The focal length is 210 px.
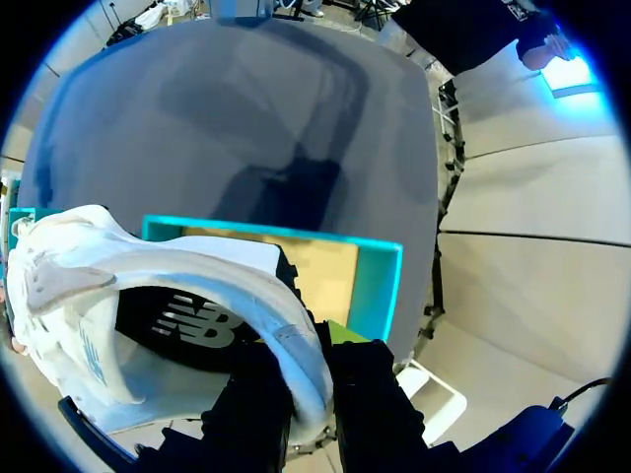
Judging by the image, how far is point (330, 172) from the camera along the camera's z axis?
41.1 centimetres

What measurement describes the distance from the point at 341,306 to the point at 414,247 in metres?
0.232

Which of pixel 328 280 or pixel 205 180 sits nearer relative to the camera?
pixel 205 180

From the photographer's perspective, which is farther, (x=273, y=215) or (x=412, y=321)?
(x=412, y=321)

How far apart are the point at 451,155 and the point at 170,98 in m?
2.034

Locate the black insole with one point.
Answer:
(186, 320)

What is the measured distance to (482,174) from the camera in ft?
3.747

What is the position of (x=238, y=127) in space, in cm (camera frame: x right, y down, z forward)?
(-15.2, -22.9, 35.7)

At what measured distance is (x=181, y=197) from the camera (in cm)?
33.9

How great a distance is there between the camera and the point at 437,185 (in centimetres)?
48.9

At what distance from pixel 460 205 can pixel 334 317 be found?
1.362 metres

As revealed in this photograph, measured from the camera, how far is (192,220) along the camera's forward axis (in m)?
0.224

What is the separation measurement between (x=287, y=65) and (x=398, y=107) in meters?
0.311

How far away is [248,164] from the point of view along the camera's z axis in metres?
0.369

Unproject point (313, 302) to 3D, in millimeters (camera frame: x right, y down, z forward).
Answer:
(-1, 123, 410)

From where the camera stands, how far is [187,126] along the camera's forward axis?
12.92 inches

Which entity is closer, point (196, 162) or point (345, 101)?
point (196, 162)

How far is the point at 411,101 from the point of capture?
459 mm
